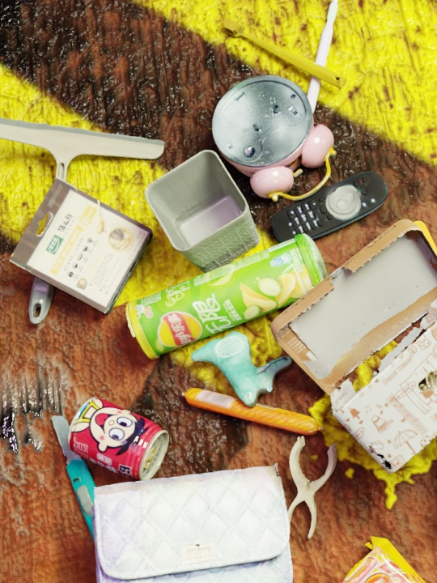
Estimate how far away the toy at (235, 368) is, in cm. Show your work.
Edges: (210, 340), (271, 391)
True span across the line of sight ≈ 8.8 cm
Span in the image = sqrt((271 - 210)^2 + (391 - 340)^2) = 80 px
Focal length ≈ 740 px
Depth = focal length * true span / span in the image = 740 * 8.8 / 80 = 81.4 cm
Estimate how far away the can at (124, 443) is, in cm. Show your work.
Edges: (71, 420), (163, 458)
True span across the line of sight ≈ 10.9 cm
Span in the image = sqrt((163 - 71)^2 + (458 - 420)^2) = 100 px
Depth = focal length * true span / span in the image = 740 * 10.9 / 100 = 80.7 cm
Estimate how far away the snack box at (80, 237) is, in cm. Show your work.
Edges: (32, 218), (131, 273)
True span across the line of sight ≈ 13.3 cm
Span in the image = sqrt((131 - 32)^2 + (273 - 218)^2) = 113 px
Depth = focal length * true span / span in the image = 740 * 13.3 / 113 = 87.1 cm
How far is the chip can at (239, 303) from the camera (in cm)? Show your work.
Edges: (130, 334), (322, 257)
True span across the line of sight ≈ 22.9 cm
Span in the image = sqrt((322 - 130)^2 + (334 - 257)^2) = 207 px
Depth = focal length * true span / span in the image = 740 * 22.9 / 207 = 81.9 cm
